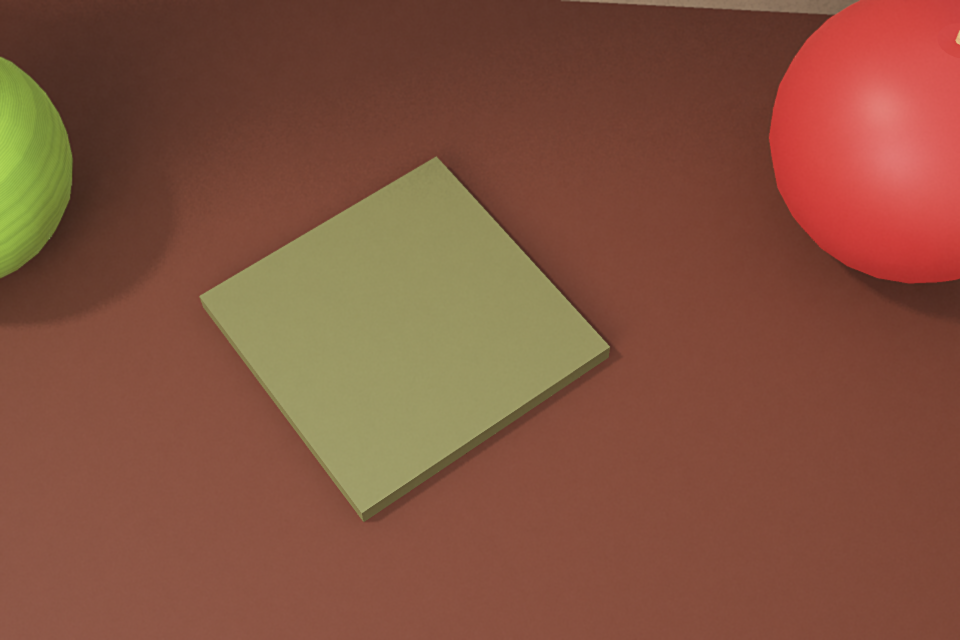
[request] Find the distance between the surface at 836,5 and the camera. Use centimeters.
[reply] Around 42.0 cm.
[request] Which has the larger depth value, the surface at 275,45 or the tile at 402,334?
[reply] The surface at 275,45 is more distant.
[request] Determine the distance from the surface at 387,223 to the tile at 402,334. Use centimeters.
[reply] Estimated: 3.6 cm.
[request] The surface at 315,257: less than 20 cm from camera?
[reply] No.
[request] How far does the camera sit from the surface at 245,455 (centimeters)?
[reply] About 34.9 cm from the camera.
